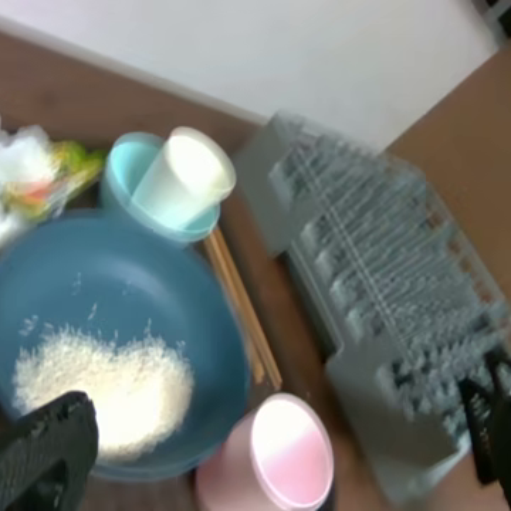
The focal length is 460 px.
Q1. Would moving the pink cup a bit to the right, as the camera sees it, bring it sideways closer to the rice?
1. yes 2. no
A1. 2

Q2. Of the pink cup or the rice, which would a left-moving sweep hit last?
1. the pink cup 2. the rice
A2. 2

